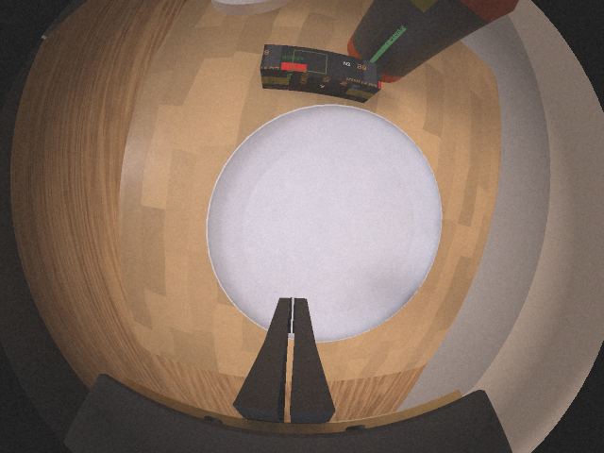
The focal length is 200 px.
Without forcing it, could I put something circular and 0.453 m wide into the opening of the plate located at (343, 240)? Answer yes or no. no
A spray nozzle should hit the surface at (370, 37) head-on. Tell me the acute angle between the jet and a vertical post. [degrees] 90
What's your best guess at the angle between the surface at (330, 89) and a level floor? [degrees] 90
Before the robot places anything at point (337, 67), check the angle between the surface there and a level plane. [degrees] 0
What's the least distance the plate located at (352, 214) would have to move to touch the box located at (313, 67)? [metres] 0.013
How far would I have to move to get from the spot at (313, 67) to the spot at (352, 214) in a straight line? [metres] 0.119
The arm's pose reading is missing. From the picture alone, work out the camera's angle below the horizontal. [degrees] 76
